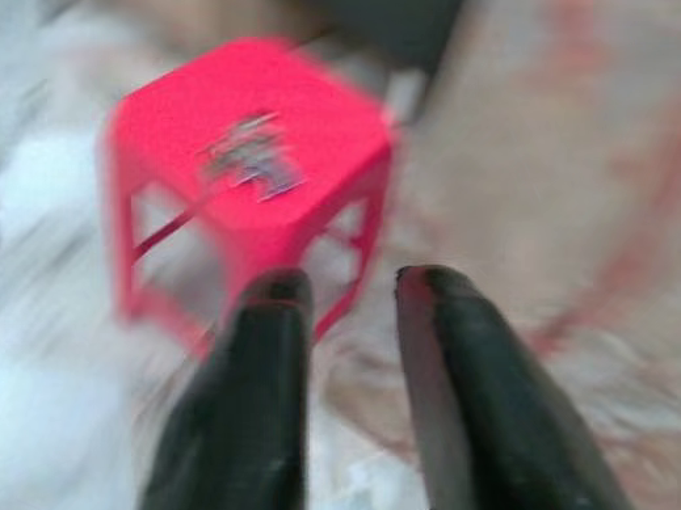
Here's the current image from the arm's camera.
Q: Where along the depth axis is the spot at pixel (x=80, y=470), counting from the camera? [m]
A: 0.783 m, roughly.
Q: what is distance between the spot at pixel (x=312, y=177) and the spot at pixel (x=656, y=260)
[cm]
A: It comes to 37.6 cm.
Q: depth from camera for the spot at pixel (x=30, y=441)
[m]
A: 0.798 m.
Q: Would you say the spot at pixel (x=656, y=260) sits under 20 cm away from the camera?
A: no
